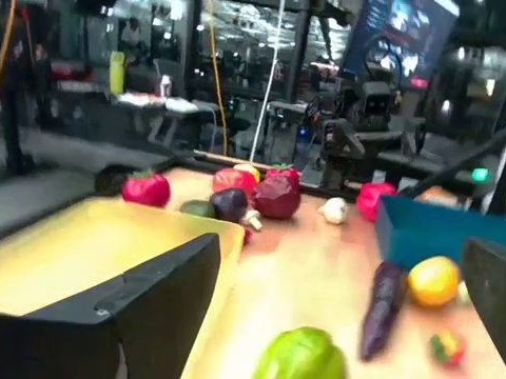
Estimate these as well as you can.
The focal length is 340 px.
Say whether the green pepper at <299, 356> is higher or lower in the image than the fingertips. lower
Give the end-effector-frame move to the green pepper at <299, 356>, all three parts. 0.01 m left, 0.14 m down, 0.09 m forward
